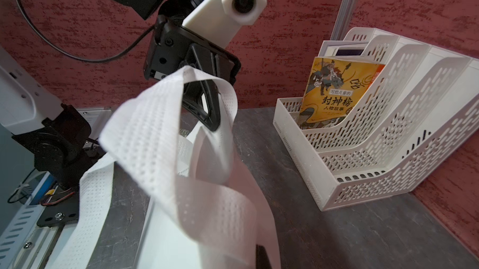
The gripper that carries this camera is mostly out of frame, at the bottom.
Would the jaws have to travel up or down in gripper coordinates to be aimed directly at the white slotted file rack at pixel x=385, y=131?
Down
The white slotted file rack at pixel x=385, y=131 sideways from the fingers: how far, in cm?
Right: 29.7 cm
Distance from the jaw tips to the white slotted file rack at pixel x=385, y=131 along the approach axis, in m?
~0.317 m
